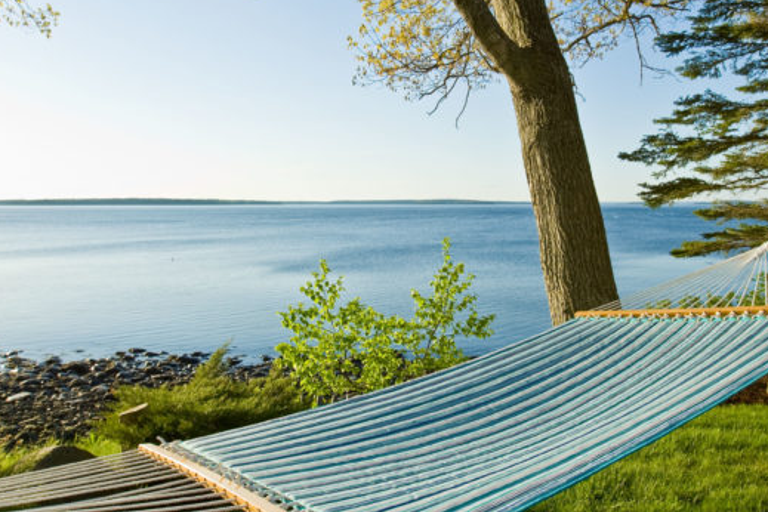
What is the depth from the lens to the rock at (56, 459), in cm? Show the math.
Opposite edges: (17, 470), (94, 454)
Physical span across the line of sight: about 37.8 cm
Apparent span = sqrt((94 - 17)^2 + (470 - 454)^2) = 79 px
Focal length: about 660 px
Depth = focal length * physical span / apparent span = 660 * 37.8 / 79 = 315.8 cm
